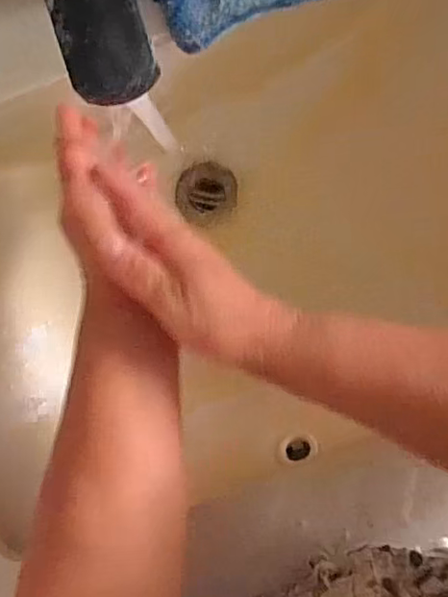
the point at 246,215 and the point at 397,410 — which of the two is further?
the point at 246,215

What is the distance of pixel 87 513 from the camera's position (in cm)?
29.7

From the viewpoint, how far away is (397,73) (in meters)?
0.426

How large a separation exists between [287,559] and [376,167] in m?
0.302

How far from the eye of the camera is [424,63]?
1.355ft

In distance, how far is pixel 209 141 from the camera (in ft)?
1.617

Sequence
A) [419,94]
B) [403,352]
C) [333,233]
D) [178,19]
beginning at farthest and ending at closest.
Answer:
[333,233] > [419,94] > [178,19] > [403,352]

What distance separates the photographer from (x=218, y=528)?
1.232 feet

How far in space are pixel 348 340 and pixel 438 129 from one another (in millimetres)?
218

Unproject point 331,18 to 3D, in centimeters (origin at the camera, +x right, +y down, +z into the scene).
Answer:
(8.3, -21.7, 42.8)

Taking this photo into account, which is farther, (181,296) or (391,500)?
(391,500)

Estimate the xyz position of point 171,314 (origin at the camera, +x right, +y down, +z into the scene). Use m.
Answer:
(-0.028, 0.008, 0.295)

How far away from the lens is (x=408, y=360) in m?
0.287

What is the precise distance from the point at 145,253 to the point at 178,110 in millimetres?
222

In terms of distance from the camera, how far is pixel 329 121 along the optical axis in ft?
1.532

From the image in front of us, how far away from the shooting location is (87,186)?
1.096ft

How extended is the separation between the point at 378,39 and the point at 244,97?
0.116 meters

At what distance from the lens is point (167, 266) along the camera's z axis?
0.303m

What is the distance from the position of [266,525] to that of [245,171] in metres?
0.292

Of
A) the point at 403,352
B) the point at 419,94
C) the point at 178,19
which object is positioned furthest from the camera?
the point at 419,94

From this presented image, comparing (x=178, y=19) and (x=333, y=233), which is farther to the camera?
(x=333, y=233)

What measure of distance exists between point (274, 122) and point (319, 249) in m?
0.118

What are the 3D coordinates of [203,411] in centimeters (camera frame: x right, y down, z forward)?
(-1.7, 9.3, 46.7)
